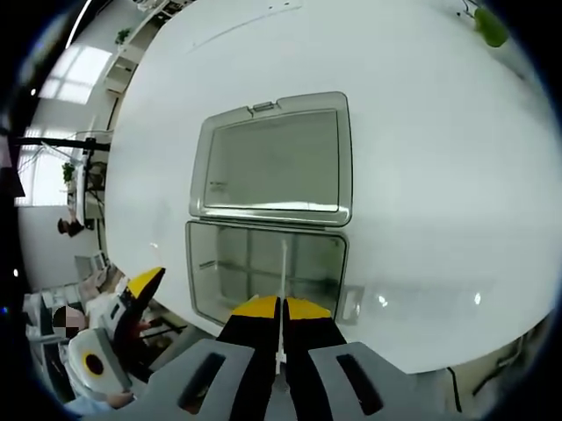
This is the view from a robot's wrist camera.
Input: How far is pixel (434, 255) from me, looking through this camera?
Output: 5.1 inches
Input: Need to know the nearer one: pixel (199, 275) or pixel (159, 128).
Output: pixel (199, 275)
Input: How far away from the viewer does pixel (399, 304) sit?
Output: 5.6 inches
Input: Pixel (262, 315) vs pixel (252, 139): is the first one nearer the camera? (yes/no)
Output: yes
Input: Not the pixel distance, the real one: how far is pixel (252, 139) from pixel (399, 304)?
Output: 8.8 inches
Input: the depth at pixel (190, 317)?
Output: 10.2 inches
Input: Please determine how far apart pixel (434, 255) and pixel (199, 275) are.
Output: 9.9 inches
